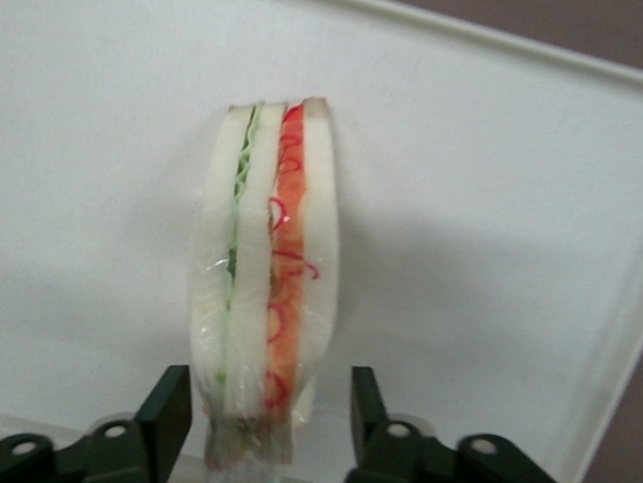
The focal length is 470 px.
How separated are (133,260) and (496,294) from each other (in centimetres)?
18.4

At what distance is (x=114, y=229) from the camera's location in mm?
226

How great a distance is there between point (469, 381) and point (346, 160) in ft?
0.443

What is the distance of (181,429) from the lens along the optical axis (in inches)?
5.69

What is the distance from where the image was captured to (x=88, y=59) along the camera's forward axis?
206mm

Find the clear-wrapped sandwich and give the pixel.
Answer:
(267, 291)

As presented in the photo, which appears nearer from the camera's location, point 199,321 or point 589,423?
point 199,321

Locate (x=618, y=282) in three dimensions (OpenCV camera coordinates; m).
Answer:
(0.150, 0.021, 0.238)

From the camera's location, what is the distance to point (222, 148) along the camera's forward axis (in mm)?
176

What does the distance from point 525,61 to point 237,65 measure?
130 mm

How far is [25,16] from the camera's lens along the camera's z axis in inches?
7.93

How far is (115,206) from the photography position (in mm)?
223

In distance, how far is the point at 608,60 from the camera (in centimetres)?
21.1

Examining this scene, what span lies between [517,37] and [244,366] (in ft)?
0.598

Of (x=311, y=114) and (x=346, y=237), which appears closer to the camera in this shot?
(x=311, y=114)

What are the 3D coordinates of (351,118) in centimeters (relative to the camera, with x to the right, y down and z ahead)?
(1.4, -5.7, 21.5)

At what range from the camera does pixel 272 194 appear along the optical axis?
0.517 ft

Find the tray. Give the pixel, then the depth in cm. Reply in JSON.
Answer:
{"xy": [496, 182], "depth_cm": 22.4}

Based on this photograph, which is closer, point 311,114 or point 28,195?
point 311,114
